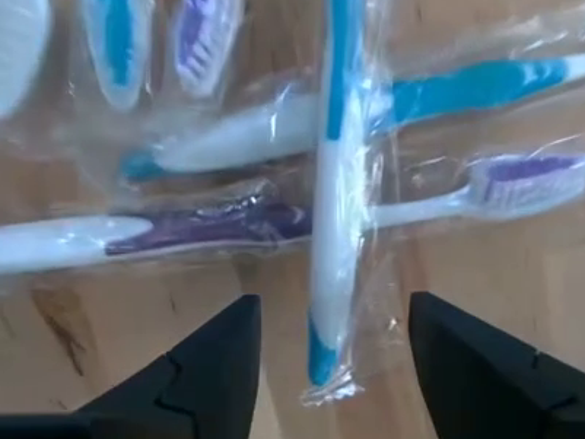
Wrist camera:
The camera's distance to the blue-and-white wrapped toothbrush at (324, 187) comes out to one hundred one millimetres.
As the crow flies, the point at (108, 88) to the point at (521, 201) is one hundred eight millimetres.
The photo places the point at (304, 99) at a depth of one hundred seven millimetres.
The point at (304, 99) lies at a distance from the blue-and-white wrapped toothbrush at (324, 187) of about twenty-two millimetres.
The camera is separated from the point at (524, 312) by one hundred thirty-three millimetres.
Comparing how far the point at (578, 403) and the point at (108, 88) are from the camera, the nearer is the point at (578, 403).
